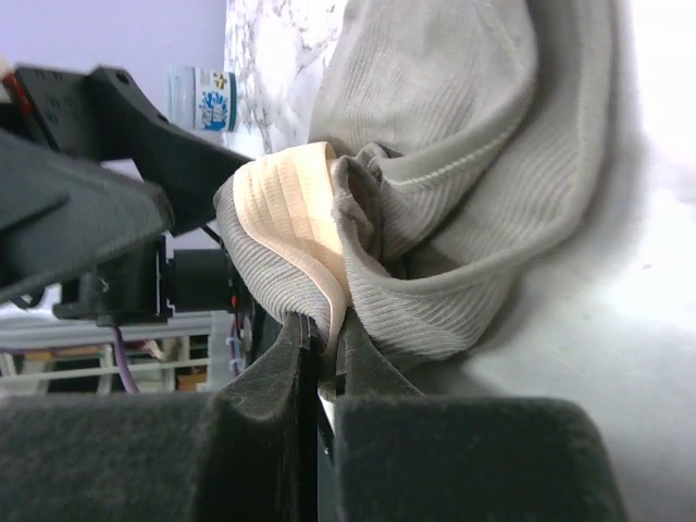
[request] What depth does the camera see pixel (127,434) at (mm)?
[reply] 33 mm.
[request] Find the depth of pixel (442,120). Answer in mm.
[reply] 110 mm.
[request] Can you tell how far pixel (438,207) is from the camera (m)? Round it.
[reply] 0.11 m.
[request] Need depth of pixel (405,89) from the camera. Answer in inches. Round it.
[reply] 5 in.
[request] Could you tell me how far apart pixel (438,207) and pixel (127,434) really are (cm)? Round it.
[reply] 9 cm.
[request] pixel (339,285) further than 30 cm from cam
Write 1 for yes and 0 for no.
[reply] 0
